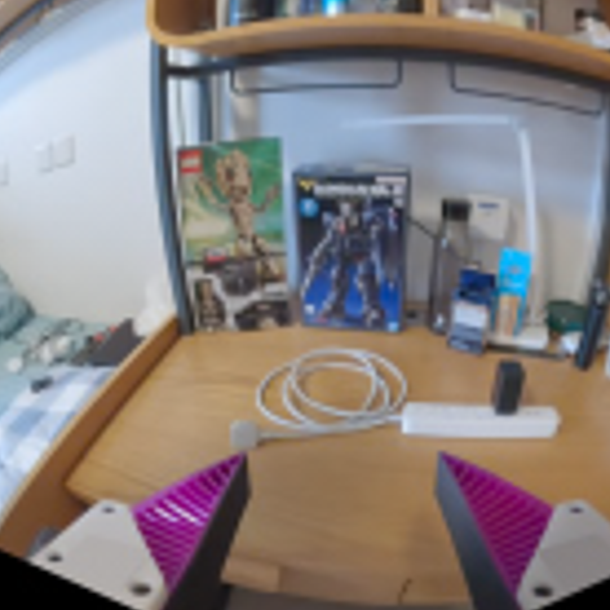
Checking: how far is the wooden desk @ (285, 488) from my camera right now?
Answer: I'd say 426 mm.
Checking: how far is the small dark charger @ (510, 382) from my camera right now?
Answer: I'd say 435 mm.
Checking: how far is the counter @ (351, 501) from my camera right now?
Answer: I'd say 403 mm.
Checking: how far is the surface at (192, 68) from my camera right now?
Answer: I'd say 595 mm.
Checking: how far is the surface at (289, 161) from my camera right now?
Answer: I'd say 785 mm.
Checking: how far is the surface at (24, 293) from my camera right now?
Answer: I'd say 1210 mm.
